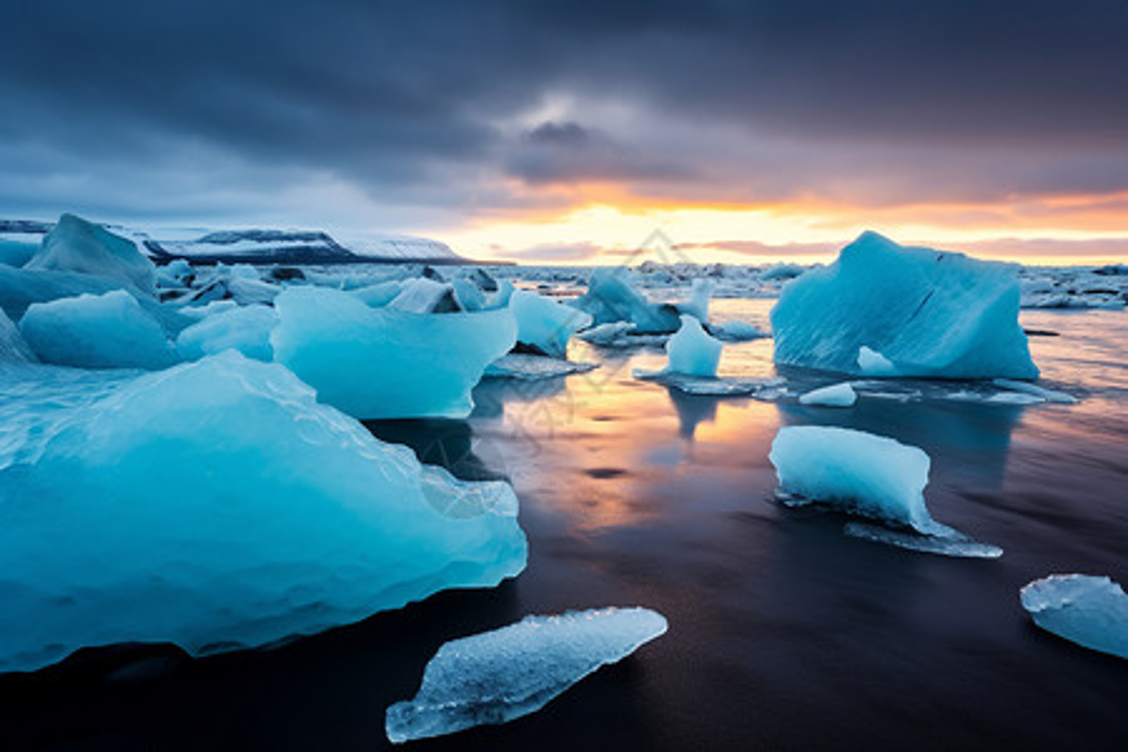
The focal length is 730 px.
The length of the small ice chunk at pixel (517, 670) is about 1.8 ft.
